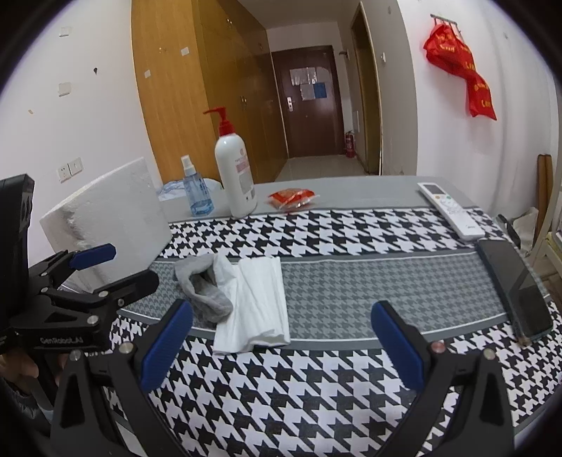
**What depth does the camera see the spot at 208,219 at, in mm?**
Depth: 405 millimetres.

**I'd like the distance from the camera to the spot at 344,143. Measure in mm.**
Somewhere near 3394 millimetres.

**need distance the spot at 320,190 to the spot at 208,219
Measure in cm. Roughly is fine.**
Roughly 23 centimetres.

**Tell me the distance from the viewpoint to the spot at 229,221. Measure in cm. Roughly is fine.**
Looks like 38 centimetres.

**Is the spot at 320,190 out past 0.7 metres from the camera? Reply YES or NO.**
NO

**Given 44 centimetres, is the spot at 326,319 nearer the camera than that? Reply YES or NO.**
YES

